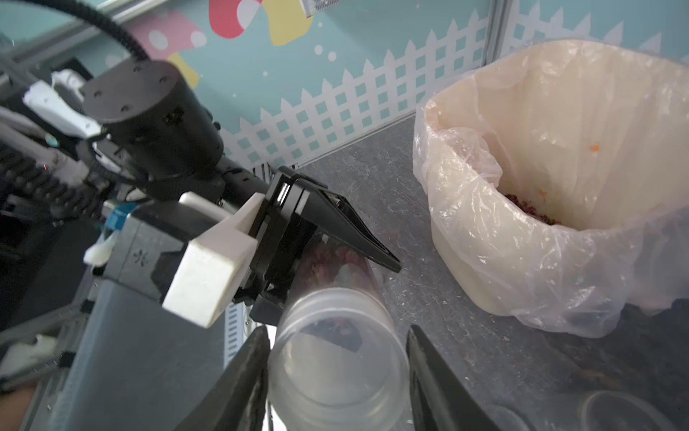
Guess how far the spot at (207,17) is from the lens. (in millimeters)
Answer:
486 millimeters.
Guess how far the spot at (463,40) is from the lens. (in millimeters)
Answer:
661 millimeters.
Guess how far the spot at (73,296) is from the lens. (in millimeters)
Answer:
721 millimeters.
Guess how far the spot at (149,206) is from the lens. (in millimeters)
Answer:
98 millimeters.
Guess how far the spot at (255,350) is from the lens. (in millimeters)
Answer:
83 millimeters.
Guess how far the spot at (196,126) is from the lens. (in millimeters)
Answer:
163 millimeters.
